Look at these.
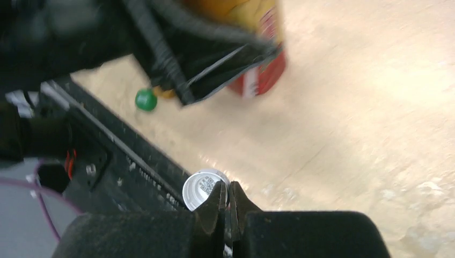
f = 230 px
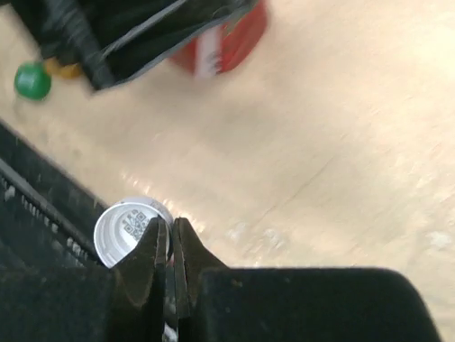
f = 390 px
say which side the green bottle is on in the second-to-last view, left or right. left
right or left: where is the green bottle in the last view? left
